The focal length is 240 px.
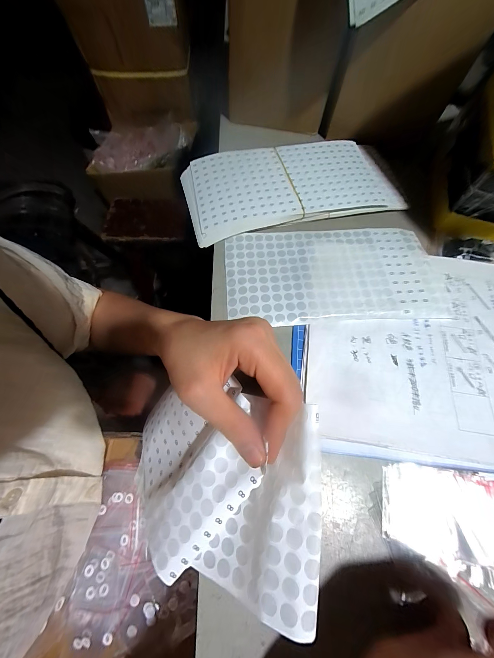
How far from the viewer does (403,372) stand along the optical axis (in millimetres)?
224

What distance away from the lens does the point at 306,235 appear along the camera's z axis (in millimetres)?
286

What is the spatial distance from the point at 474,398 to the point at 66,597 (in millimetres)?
463

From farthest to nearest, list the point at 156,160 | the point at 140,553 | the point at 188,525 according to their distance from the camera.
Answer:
the point at 156,160
the point at 140,553
the point at 188,525

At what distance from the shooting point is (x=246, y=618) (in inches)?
6.39

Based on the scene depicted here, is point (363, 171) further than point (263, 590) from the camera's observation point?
Yes

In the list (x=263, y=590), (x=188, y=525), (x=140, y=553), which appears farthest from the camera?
(x=140, y=553)

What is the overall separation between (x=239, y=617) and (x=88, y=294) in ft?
1.155

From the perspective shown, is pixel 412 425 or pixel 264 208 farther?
pixel 264 208

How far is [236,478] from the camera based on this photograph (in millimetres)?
166

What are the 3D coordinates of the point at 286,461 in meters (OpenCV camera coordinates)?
(0.027, 0.089, 0.161)

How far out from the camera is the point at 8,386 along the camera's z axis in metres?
0.196

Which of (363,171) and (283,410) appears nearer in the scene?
(283,410)

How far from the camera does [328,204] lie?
286mm

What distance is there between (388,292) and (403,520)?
19.8cm

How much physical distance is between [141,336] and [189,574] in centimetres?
27.1

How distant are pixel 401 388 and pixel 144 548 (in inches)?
13.02

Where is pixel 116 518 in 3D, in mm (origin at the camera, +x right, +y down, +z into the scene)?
(-157, 228, 288)

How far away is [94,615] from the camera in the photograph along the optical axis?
25.9 cm

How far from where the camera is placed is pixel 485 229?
0.275 meters

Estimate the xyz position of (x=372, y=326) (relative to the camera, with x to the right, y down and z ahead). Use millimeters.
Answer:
(125, -2, 240)

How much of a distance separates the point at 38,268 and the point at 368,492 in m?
0.387

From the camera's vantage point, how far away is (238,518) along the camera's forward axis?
17.1 cm
